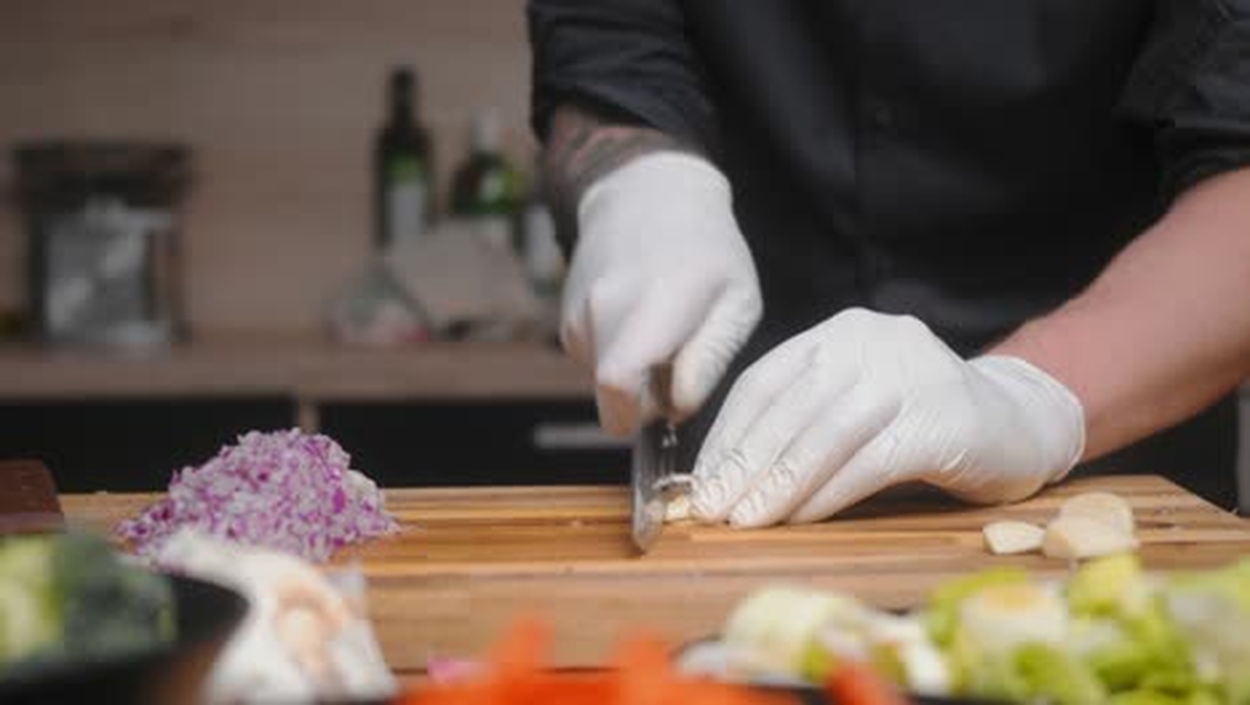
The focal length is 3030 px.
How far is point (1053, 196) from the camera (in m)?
1.764
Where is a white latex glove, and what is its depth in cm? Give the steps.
Location: (880, 425)
Endpoints: (703, 444), (1080, 407)
Size in pixels = √((1080 − 703)² + (444 − 407)²) = 379 px
Physical size ≈ 17.6 cm
Distance from the camera = focal length × physical size ÷ size in pixels = 3030 × 17.6 ÷ 379 = 140.7 cm
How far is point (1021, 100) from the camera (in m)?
1.738
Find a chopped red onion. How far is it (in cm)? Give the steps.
Location: (268, 498)
Endpoints: (118, 524), (380, 492)
Size in pixels = √((380 − 118)² + (524 − 492)²) = 264 px
Physical size ≈ 11.6 cm
Distance from the camera = focal length × physical size ÷ size in pixels = 3030 × 11.6 ÷ 264 = 133.1 cm
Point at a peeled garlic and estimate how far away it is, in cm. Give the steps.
Location: (1085, 538)
Endpoints: (1045, 538), (1136, 540)
Size in pixels = √((1136 − 1045)² + (540 − 538)²) = 91 px
Physical size ≈ 4.0 cm
Distance from the camera = focal length × physical size ÷ size in pixels = 3030 × 4.0 ÷ 91 = 133.2 cm
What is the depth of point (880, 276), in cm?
179.1
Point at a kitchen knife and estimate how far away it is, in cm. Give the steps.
Location: (653, 465)
Endpoints: (642, 551), (663, 367)
Size in pixels = √((663 − 642)² + (551 − 367)²) = 185 px
Physical size ≈ 8.4 cm
Distance from the camera = focal length × physical size ÷ size in pixels = 3030 × 8.4 ÷ 185 = 137.6 cm
